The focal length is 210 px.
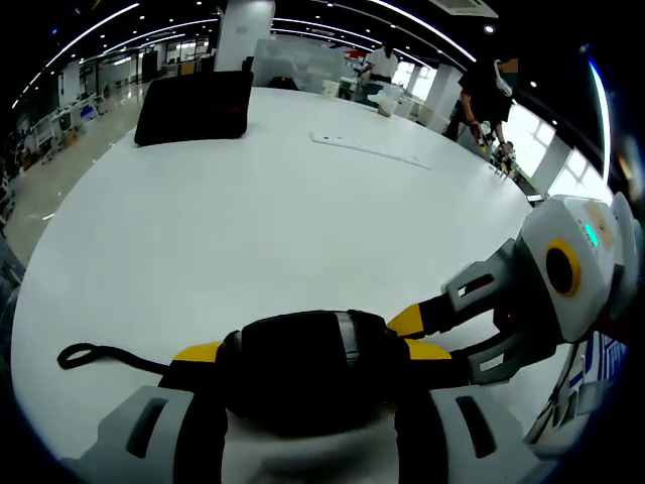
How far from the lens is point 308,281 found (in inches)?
7.40

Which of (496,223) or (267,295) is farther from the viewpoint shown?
(496,223)

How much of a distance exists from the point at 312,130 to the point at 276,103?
25.7cm

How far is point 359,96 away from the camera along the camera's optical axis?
2360mm

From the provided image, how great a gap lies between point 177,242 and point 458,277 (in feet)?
0.803

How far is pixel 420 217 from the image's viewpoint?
29.9 cm

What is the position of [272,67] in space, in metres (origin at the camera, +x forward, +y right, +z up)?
(0.763, -0.221, 0.896)

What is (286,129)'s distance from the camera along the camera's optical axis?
0.407 metres

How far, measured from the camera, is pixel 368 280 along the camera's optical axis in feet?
0.663

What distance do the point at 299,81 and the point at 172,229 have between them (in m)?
1.050

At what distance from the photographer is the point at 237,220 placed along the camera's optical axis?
0.215 m

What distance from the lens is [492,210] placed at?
1.476ft

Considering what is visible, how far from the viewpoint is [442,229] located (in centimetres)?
29.5

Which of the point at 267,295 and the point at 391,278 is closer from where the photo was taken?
the point at 267,295

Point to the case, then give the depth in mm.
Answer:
(302, 371), 66 mm

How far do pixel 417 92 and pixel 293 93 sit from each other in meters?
5.800

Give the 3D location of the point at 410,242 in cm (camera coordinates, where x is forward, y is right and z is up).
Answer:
(25.4, 12.0, 0.5)

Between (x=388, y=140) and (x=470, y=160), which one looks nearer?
(x=388, y=140)
